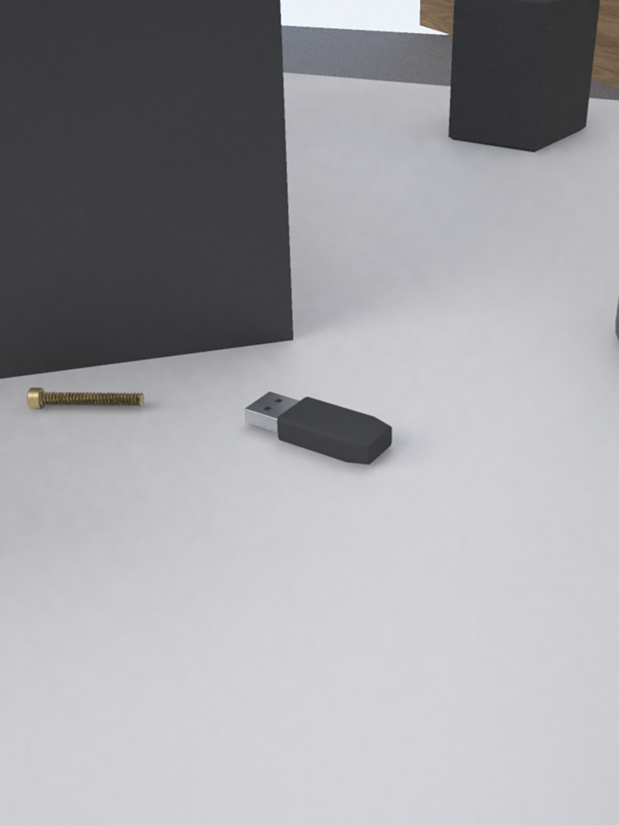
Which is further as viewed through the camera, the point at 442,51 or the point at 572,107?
the point at 442,51

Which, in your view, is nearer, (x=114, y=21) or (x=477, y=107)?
(x=114, y=21)

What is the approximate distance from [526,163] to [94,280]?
280mm

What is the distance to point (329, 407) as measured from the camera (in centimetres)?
26.4

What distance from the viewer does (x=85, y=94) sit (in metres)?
0.267

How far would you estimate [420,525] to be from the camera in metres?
0.229

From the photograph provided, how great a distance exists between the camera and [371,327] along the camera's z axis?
1.070 ft

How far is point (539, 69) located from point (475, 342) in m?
0.239

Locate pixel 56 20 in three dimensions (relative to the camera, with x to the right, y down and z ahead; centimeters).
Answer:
(-6.7, -10.3, 25.7)

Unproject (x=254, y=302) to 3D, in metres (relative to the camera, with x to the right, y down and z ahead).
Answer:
(-0.018, -0.035, 0.309)

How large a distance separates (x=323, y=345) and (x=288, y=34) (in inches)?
193.36

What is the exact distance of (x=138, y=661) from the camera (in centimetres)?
19.2

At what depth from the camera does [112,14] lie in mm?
260

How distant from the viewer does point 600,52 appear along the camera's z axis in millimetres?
3613

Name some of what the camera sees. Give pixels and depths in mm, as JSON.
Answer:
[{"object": "plug", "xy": [321, 427], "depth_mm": 255}]

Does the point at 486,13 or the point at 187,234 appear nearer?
the point at 187,234

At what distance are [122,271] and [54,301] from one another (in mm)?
22

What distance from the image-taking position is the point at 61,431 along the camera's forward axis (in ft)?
0.890
